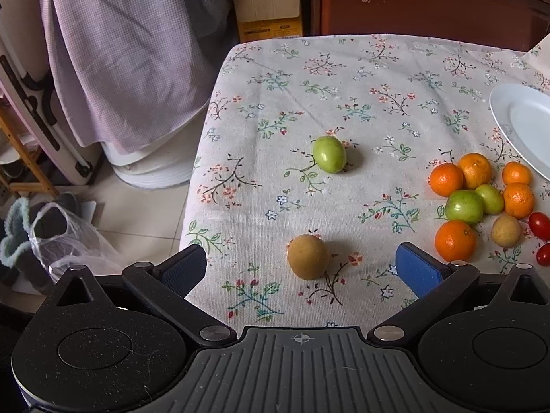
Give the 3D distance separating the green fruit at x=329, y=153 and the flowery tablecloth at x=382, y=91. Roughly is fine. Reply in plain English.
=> Around 15 centimeters.
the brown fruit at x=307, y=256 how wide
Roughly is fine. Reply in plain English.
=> Around 3 centimeters, I'd say.
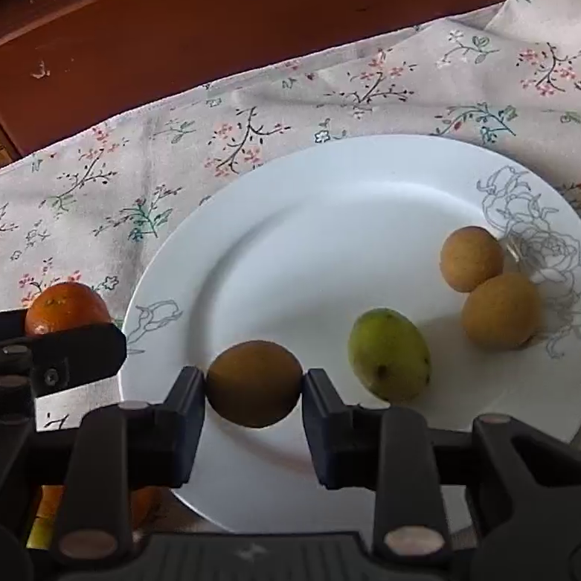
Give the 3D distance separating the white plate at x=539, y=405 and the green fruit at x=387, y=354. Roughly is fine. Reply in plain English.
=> Around 6 centimeters.
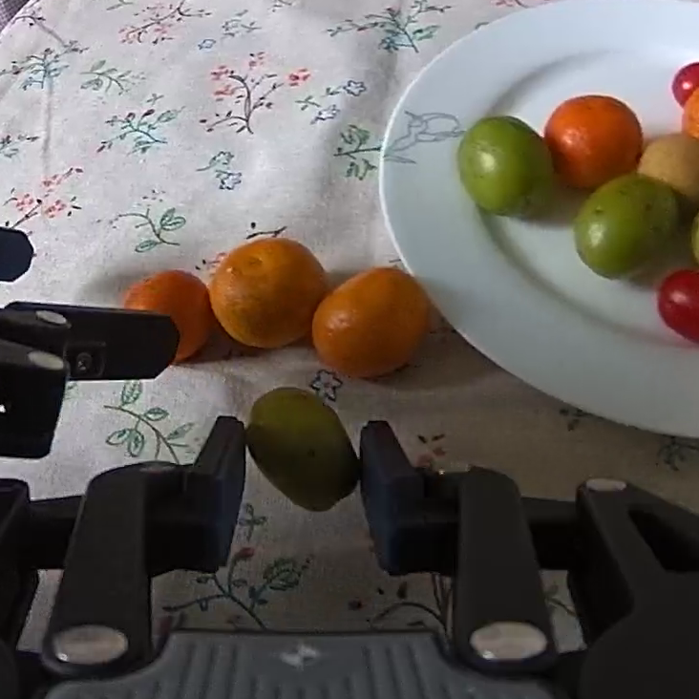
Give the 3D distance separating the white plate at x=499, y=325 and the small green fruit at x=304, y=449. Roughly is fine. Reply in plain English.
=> Around 8 centimeters.
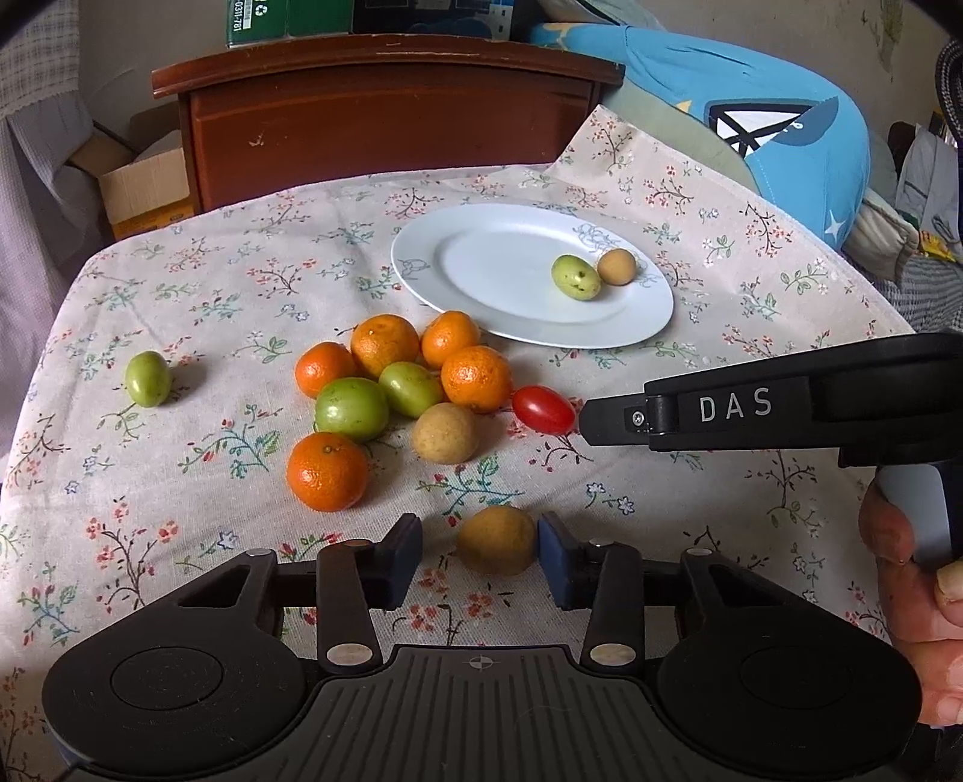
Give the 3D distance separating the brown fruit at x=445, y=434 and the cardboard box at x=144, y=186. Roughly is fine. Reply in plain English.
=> Around 52 centimeters.
